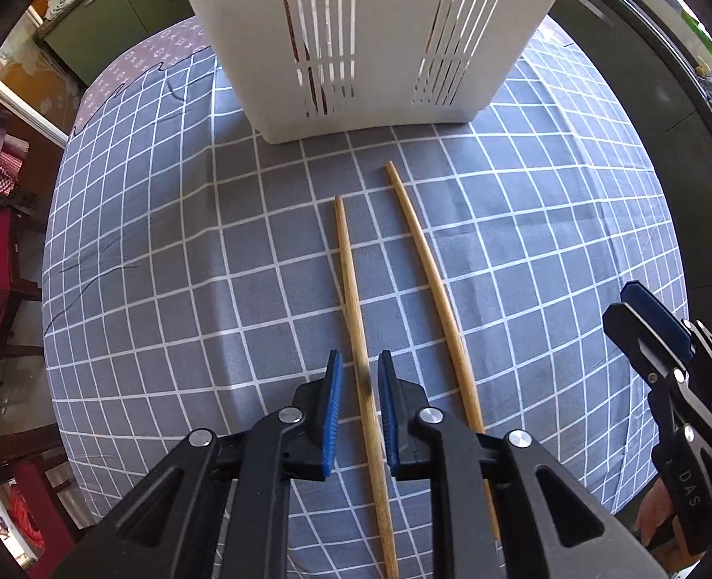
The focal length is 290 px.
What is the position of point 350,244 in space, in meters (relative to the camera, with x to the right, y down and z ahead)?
(-0.003, -0.022, 0.141)

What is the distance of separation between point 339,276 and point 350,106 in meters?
0.087

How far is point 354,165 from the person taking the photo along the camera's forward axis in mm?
146

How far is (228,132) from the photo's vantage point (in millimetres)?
148

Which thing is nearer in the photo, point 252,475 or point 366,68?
point 252,475

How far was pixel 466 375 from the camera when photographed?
0.131m

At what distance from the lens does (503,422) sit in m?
0.132

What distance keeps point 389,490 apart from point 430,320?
95mm

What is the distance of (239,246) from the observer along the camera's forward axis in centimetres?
14.1

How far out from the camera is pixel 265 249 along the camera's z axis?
0.461 ft

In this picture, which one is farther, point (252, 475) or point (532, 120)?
point (532, 120)

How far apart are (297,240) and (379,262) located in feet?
0.139

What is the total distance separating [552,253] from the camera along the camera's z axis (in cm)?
14.2

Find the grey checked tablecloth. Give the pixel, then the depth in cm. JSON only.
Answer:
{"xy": [173, 273], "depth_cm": 13.9}

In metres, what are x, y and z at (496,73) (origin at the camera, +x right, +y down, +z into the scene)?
(0.069, -0.107, 0.101)

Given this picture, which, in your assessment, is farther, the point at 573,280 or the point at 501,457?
the point at 573,280

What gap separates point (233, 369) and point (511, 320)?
0.146 metres

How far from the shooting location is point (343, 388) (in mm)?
133

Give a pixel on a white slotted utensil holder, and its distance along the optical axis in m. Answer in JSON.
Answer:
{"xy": [361, 52], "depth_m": 0.087}
